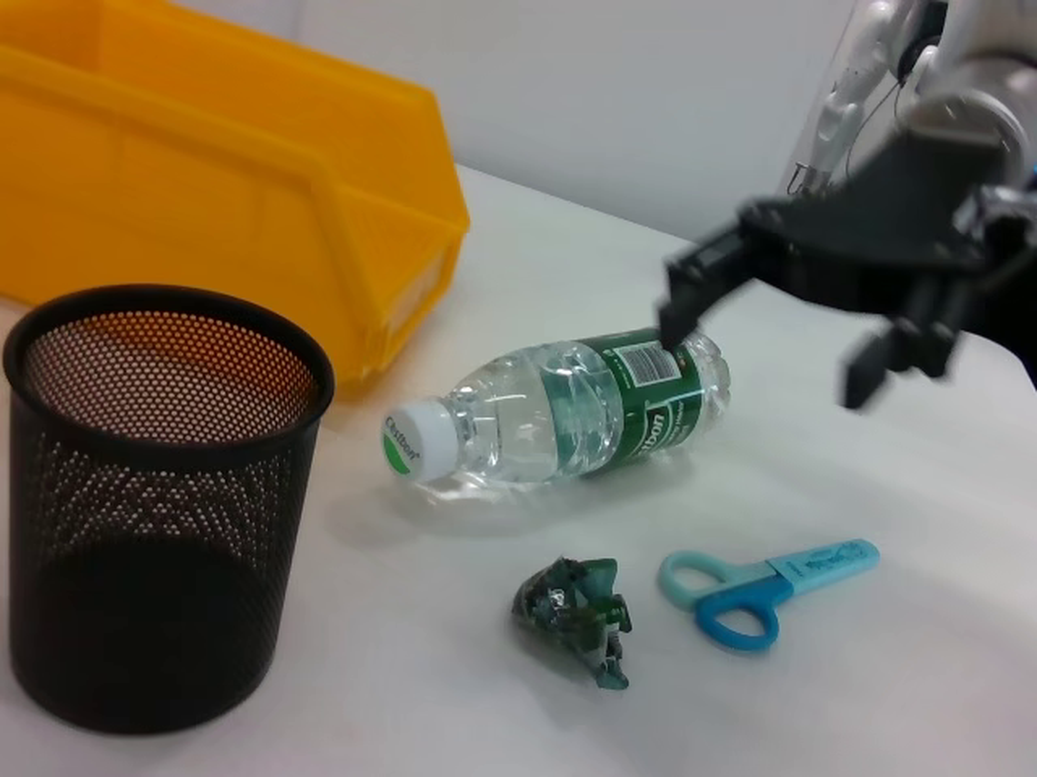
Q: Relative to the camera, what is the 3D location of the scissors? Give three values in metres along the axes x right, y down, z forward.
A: (0.100, 0.078, 0.399)
